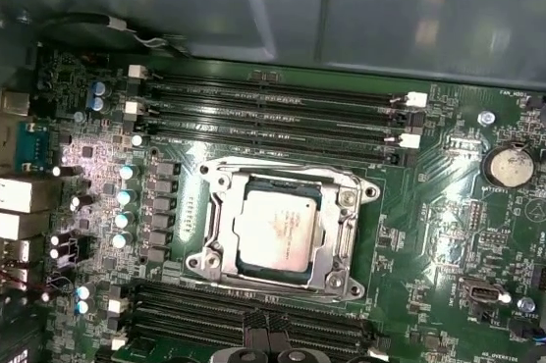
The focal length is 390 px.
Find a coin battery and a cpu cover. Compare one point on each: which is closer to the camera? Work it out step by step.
Coin battery: pixel (510, 164), depth ≈ 19.5 cm
Cpu cover: pixel (220, 223), depth ≈ 22.2 cm
Comparison: 19.5 < 22.2
Closer: coin battery
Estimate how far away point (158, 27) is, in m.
0.192
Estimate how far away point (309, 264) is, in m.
0.216
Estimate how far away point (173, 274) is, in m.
0.234
